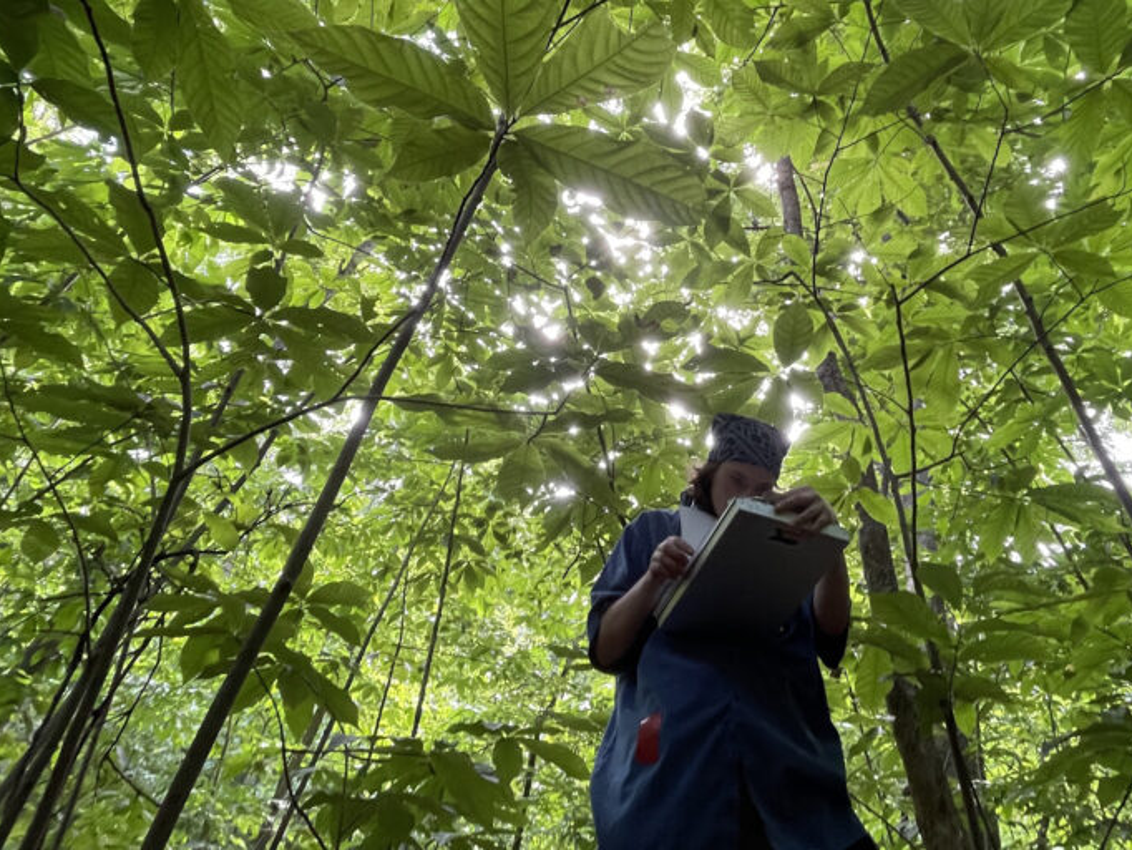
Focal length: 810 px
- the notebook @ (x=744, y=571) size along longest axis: 0.308 m.
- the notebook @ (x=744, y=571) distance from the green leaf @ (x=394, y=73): 0.804 m.
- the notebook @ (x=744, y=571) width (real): 0.200 m.
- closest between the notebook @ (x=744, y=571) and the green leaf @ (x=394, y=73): The green leaf.
